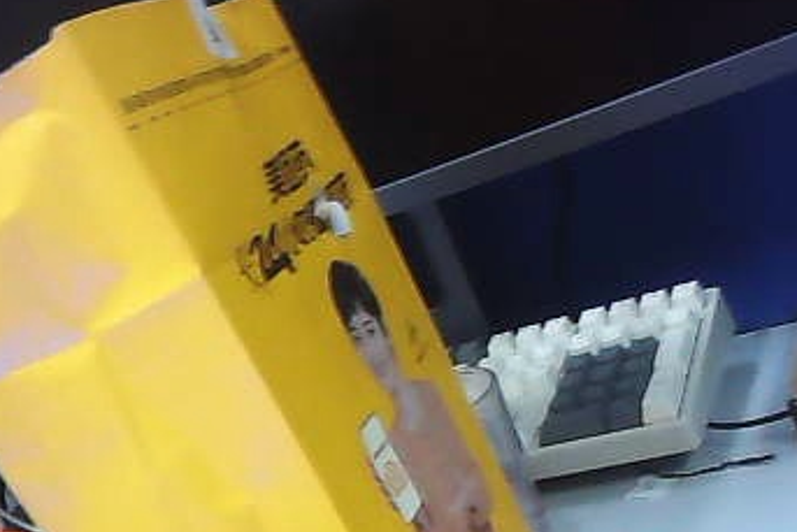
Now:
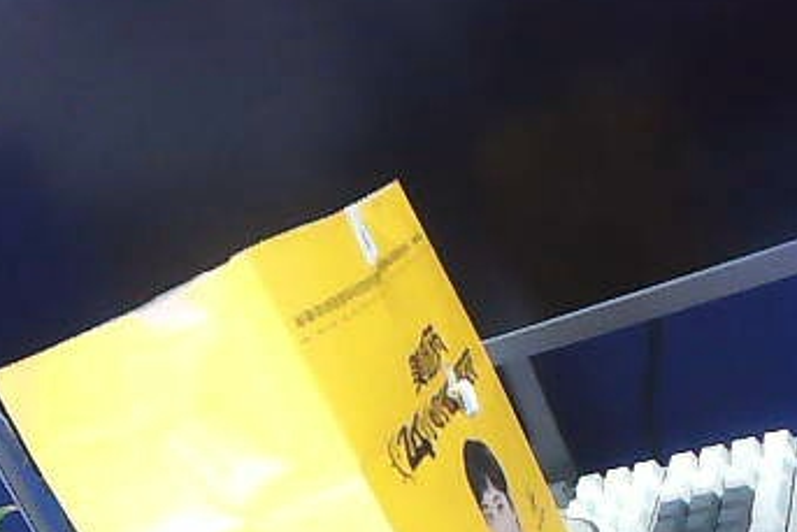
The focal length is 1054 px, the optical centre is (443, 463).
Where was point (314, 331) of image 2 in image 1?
[146, 118]
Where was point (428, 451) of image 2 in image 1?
[287, 265]
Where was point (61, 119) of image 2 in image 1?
out of view
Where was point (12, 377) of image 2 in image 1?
out of view
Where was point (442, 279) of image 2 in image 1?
[315, 97]
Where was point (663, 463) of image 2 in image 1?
[574, 319]
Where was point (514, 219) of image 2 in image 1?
[410, 51]
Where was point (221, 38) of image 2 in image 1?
out of view
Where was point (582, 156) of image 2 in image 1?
out of view
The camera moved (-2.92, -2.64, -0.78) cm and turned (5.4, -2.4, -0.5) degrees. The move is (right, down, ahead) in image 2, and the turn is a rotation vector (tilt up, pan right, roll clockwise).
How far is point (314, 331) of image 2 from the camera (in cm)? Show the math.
In image 1: (146, 118)
Lens distortion: small
With the camera's turn undone = (146, 118) rotated by (-5.4, 2.4, 0.5) degrees = (203, 226)
Shift in x = 203 - 314 = -111 px
Pixels from centre = 203 - 443 = -240 px
Depth = (focal length · move right - pixels from centre · move ahead) / shift = (1054 · (-2.92) - (-240) · (-0.78)) / (-111) = (-3077.68 - 187.2) / (-111) = -3264.88 / (-111) = 29.4 cm
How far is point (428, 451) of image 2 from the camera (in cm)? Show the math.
In image 1: (287, 265)
Lens distortion: small
With the camera's turn undone = (287, 265) rotated by (-5.4, 2.4, 0.5) degrees = (335, 366)
Shift in x = 335 - 428 = -93 px
Pixels from centre = 335 - 443 = -108 px
Depth = (focal length · move right - pixels from centre · move ahead) / shift = (1054 · (-2.92) - (-108) · (-0.78)) / (-93) = (-3077.68 - 84.24) / (-93) = -3161.92 / (-93) = 34.0 cm
